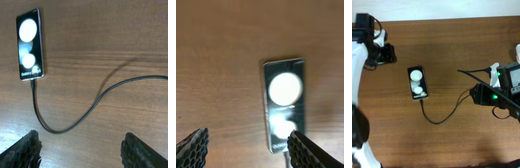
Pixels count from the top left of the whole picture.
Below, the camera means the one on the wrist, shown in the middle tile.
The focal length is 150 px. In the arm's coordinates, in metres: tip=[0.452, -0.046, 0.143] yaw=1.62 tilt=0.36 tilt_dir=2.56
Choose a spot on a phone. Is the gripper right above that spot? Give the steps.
Phone: at (285, 105)
Going straight down, the gripper lands at: (230, 90)
Offset right in the image ~ 0.092 m
Offset up in the image ~ -0.027 m
Image right, in the arm's axes = (cos(yaw), sin(yaw)) = (cos(1.62), sin(1.62)) = (-0.049, 0.999)
Image up, in the arm's axes = (-sin(yaw), cos(yaw)) = (-0.999, -0.049)
Move = offset right * image right + offset up * image up = 0.092 * (-0.049, 0.999) + (-0.027) * (-0.999, -0.049) = (0.022, 0.093) m
Target = tip + move = (0.452, -0.046) + (0.022, 0.093) = (0.474, 0.047) m
Length of the move = sqrt(0.022**2 + 0.093**2) = 0.096 m
Lined up (within 0.02 m)? 0.096 >= 0.02, so no
